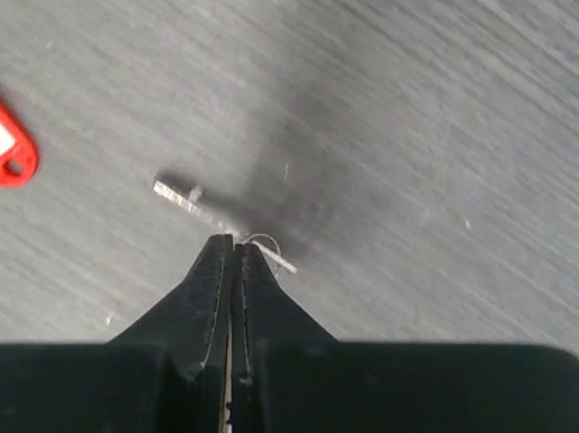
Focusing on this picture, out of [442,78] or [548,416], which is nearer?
[548,416]

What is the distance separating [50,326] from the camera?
0.657 ft

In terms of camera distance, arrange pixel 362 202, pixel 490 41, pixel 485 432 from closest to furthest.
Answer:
pixel 485 432, pixel 490 41, pixel 362 202

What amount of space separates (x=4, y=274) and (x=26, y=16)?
0.306ft

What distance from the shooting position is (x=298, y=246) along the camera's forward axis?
175 millimetres

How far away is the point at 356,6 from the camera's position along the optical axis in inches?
5.55

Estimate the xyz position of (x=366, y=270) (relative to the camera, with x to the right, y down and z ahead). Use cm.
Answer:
(2.4, 1.7, 17.6)

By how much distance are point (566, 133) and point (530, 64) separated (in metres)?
0.022

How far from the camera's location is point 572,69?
0.144m

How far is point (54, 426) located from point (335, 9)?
13.1 cm

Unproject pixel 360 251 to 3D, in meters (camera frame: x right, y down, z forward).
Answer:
(0.022, 0.011, 0.173)

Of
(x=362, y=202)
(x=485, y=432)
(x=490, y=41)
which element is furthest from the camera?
(x=362, y=202)

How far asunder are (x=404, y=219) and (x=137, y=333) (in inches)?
4.05

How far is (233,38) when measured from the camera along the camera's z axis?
0.484ft

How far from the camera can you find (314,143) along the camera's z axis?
6.25 inches

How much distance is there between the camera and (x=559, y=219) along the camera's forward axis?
16.2 centimetres

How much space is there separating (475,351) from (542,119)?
0.131 metres

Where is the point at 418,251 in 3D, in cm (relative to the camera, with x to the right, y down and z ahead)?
(3.9, 1.0, 17.2)

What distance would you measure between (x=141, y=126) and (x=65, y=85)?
26mm

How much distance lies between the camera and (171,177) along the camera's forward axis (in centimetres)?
16.8

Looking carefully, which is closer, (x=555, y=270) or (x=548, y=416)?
(x=548, y=416)

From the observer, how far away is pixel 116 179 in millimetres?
170

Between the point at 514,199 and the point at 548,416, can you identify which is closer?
the point at 548,416
